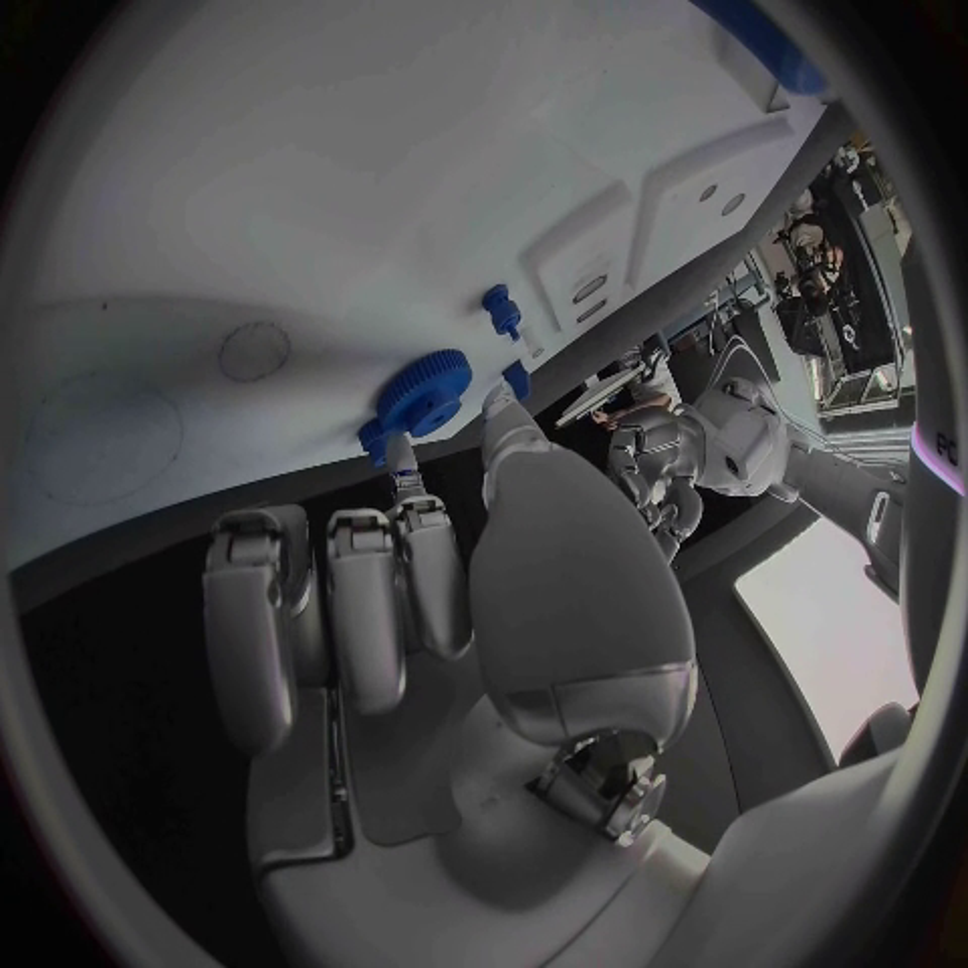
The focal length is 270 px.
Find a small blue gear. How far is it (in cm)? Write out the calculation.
Location: (422, 398)
Edges: (382, 424), (468, 367)
Apparent size = √((468 − 382)² + (424 − 367)²) = 103 px
Physical size ≈ 5.3 cm
Depth = focal length × physical size ÷ apparent size = 270 × 5.3 ÷ 103 = 13.9 cm
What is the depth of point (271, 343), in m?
0.065
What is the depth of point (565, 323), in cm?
16.9
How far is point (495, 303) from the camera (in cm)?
11.1
